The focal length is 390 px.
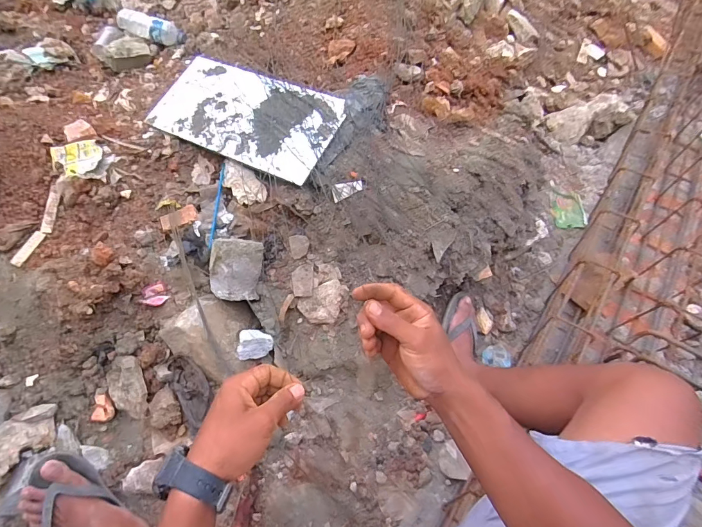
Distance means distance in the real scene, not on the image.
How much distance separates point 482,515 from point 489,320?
602 millimetres

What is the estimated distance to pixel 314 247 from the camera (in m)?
0.90

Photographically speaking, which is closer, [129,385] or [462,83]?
[129,385]

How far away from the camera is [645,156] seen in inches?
59.11

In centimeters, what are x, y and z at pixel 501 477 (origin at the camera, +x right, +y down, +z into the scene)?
(15.0, 21.5, 41.1)

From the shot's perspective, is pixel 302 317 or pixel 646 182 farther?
pixel 646 182

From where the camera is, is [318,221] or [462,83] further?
[462,83]

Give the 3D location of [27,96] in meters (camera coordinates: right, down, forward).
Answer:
(-0.996, -0.513, 1.119)

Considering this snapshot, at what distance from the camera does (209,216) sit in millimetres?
905

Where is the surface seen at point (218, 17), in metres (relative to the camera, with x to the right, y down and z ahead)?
(-0.471, -0.867, 1.344)

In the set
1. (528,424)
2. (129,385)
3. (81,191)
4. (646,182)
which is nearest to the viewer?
(528,424)

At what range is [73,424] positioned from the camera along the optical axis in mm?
742

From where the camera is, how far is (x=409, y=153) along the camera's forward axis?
34.84 inches

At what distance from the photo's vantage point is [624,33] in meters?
1.99

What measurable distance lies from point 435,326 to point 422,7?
122.9 centimetres

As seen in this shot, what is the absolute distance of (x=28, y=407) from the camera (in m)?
0.74

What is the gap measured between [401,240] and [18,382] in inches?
33.60

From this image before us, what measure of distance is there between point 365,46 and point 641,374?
977mm

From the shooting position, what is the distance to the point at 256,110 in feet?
3.17

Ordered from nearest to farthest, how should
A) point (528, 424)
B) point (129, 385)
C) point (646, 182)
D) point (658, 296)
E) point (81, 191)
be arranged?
1. point (528, 424)
2. point (129, 385)
3. point (81, 191)
4. point (658, 296)
5. point (646, 182)

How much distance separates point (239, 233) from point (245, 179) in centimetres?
13.3

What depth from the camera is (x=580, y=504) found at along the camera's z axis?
1.309 feet

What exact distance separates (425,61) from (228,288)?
2.625 ft
